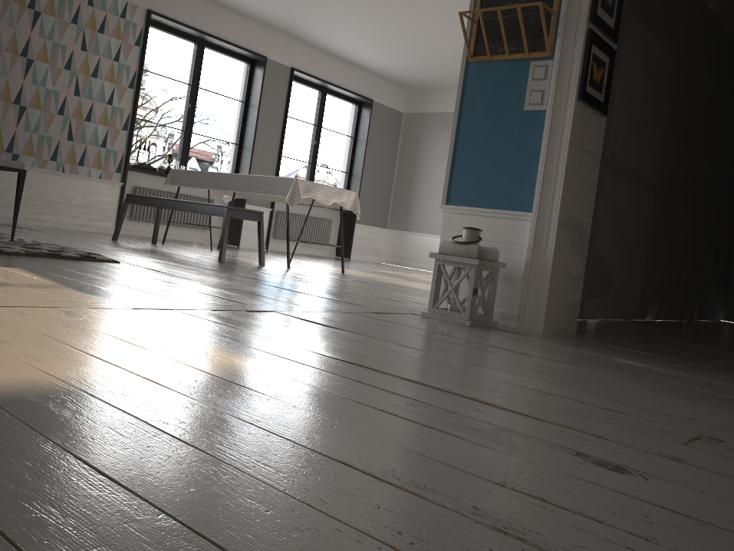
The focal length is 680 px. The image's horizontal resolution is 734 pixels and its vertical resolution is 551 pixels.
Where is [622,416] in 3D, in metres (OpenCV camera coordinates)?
(0.62, 0.34, 1.67)

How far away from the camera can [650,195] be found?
5.64 metres

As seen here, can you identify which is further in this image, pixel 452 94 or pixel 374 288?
pixel 452 94

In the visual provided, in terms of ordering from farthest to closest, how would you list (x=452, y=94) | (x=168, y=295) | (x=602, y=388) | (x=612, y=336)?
(x=452, y=94) > (x=612, y=336) > (x=168, y=295) > (x=602, y=388)

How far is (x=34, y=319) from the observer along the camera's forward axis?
1826 mm

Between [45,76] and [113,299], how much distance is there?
5.60 metres

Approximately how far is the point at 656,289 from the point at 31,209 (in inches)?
246

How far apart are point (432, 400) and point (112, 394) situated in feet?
2.25

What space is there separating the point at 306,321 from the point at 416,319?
0.79 metres

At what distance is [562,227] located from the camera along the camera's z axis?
3.36 metres

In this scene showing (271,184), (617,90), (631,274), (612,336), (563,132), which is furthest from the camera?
(271,184)

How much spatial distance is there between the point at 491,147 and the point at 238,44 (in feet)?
20.1

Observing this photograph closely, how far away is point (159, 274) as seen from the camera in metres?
3.65

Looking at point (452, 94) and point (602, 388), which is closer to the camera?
point (602, 388)

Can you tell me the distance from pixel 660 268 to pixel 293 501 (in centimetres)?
592

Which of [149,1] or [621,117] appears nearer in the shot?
[621,117]

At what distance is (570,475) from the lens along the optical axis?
1135 mm

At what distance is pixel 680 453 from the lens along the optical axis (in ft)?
4.53

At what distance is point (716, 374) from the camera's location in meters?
2.79

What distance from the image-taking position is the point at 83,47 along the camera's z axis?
7.23m

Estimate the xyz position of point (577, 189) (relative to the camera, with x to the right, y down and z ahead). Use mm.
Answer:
(1081, -442, 3442)

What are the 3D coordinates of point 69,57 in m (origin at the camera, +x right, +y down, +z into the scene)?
(-3.16, -2.32, 7.13)

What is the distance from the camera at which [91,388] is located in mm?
1242
